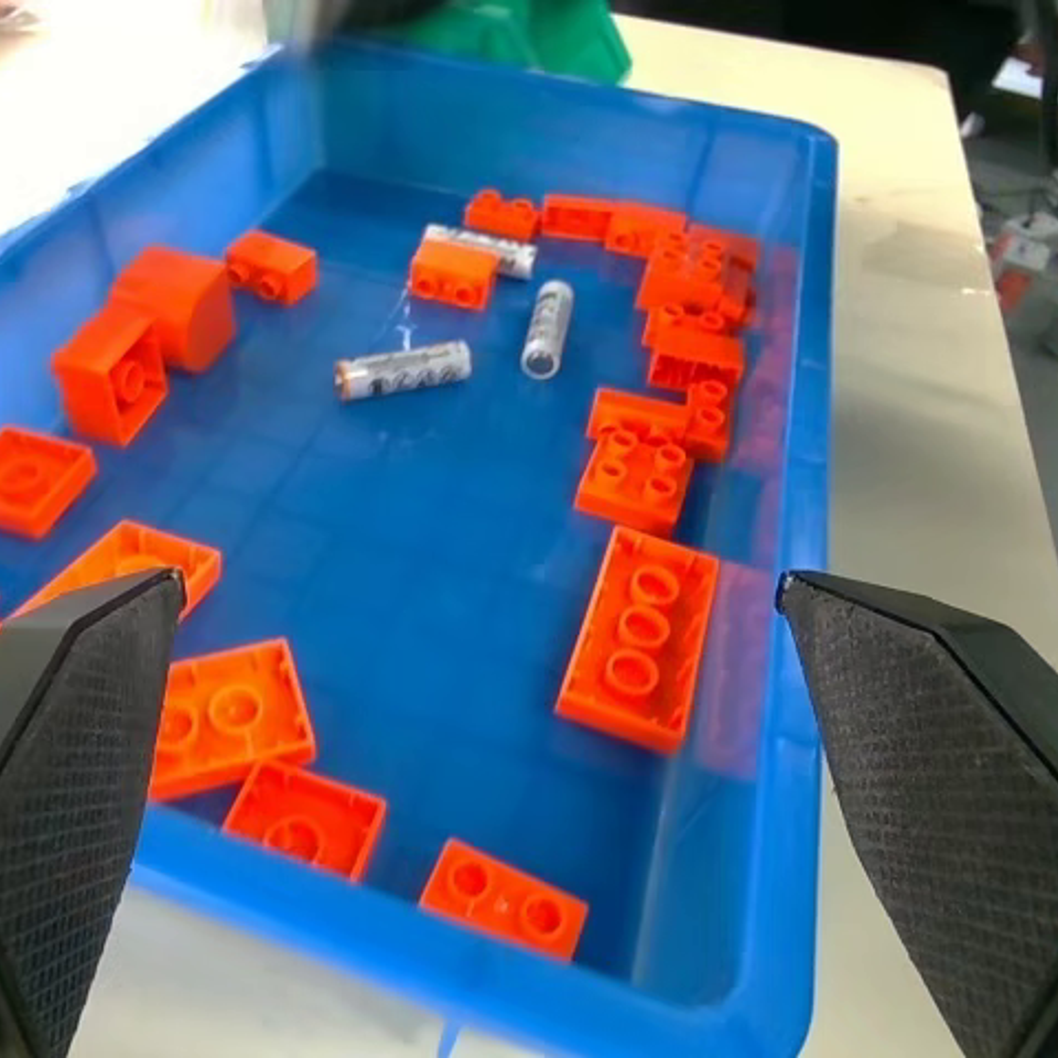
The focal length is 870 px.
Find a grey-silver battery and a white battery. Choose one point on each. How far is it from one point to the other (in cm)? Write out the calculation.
Grey-silver battery: pixel (435, 364), depth ~ 28.9 cm
White battery: pixel (514, 254), depth ~ 33.6 cm
Offset in the image plane ~ 6.2 cm
Depth offset = 33.6 - 28.9 = 4.7 cm
Distance = sqrt(offset in the image plane**2 + depth offset**2) = sqrt(6.2**2 + 4.7**2) = 7.8 cm
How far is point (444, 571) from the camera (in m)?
0.242
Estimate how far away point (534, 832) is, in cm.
19.3
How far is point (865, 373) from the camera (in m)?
0.324
